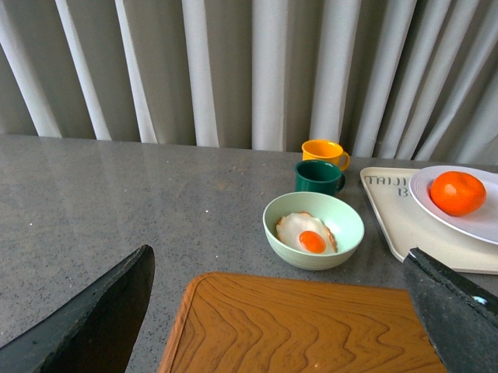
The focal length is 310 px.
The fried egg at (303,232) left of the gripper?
nope
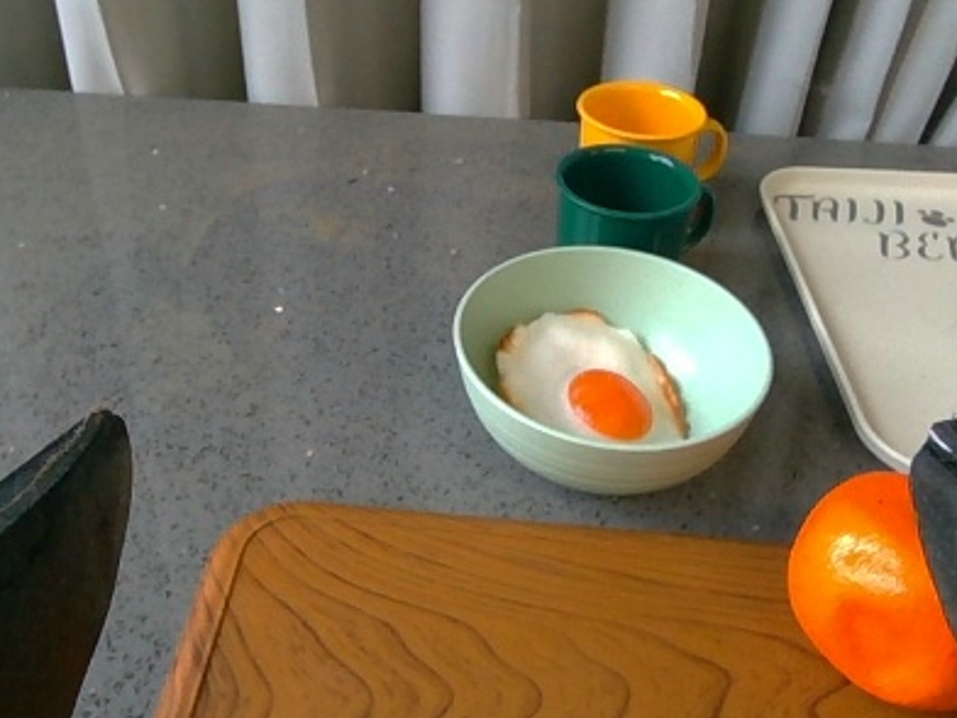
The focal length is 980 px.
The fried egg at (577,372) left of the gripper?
nope
